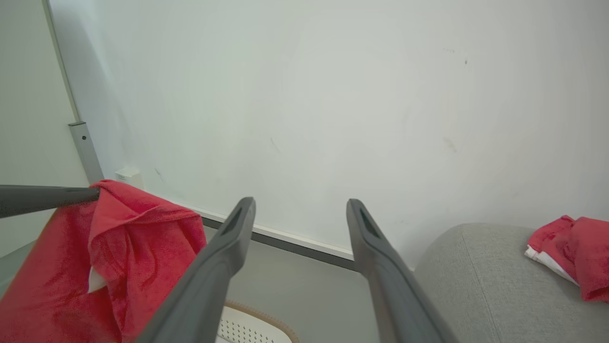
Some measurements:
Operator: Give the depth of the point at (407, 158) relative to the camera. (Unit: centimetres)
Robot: Roughly 54.3 cm
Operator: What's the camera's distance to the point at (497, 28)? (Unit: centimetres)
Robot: Roughly 38.9 cm
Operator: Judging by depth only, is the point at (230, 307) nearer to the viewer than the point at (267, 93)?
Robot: Yep
